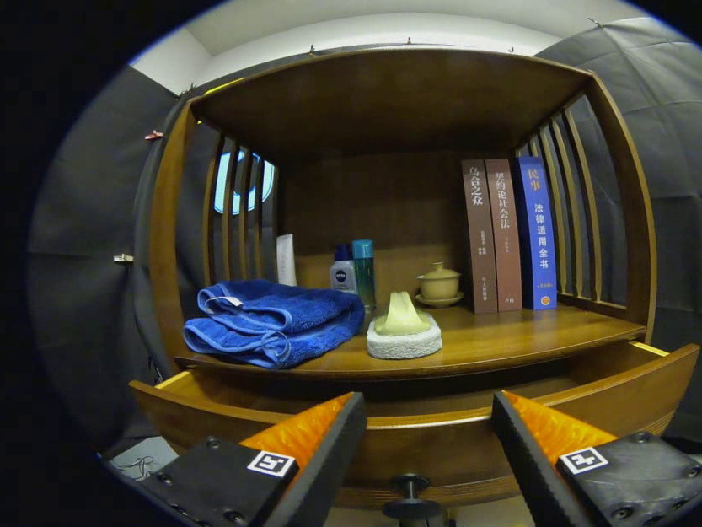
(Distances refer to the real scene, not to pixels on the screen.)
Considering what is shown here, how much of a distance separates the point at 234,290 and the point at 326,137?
33.7cm

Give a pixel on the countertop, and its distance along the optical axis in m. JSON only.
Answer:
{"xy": [490, 337], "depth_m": 0.245}

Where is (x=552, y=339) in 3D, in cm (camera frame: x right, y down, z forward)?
(18.5, 8.1, 19.9)

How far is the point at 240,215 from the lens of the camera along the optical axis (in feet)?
1.49

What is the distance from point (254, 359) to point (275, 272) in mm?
312

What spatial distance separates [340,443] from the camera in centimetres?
9.2

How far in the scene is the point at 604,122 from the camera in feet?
0.59

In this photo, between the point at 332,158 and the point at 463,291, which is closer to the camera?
the point at 463,291

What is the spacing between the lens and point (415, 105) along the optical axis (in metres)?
0.35

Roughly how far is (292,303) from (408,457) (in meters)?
0.21

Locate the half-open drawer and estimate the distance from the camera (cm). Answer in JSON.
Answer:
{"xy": [423, 441], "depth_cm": 11.8}

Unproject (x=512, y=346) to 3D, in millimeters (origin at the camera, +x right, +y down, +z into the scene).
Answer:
(142, 86, 206)

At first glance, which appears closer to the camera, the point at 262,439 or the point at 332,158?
the point at 262,439

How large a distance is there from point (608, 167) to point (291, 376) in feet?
3.36

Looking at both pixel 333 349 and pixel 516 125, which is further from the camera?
pixel 516 125

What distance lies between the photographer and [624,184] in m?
0.18

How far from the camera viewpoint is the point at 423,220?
54.1cm

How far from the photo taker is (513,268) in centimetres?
34.6

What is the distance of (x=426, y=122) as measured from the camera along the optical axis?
0.40 meters
